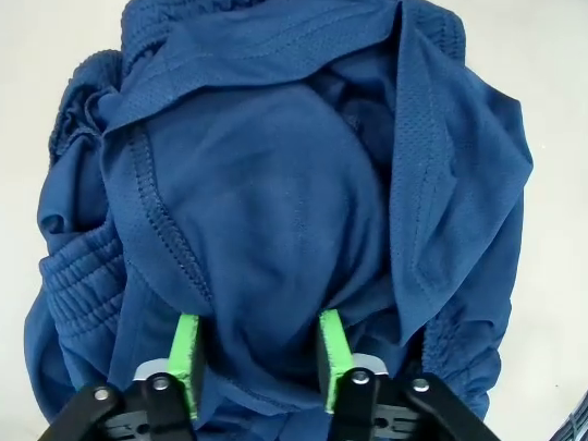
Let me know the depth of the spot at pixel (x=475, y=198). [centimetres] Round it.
14 centimeters or so.

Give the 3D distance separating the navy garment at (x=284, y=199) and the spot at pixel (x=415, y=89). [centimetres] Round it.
Approximately 6 centimeters.

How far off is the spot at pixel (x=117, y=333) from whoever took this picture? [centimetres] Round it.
I'd say 13 centimeters.

